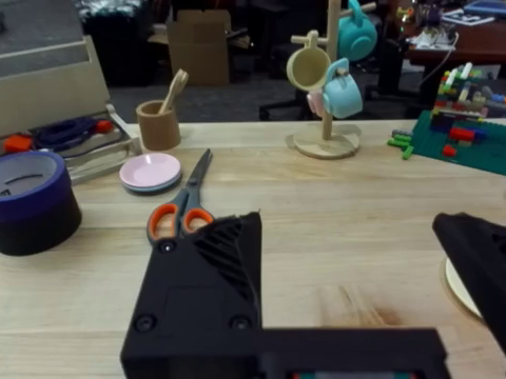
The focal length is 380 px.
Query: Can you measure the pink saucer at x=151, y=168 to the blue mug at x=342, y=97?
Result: Around 27.4 centimetres.
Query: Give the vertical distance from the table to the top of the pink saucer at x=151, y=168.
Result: Around 1.5 centimetres.
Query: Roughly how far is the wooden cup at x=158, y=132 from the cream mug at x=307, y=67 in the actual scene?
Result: Around 23.7 centimetres.
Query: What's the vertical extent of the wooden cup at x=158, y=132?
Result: Around 5.3 centimetres.
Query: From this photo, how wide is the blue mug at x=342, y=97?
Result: Around 4.4 centimetres.
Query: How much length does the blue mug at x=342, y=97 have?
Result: Around 7.0 centimetres.
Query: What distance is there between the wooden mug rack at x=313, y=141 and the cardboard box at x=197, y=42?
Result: Around 263.5 centimetres.
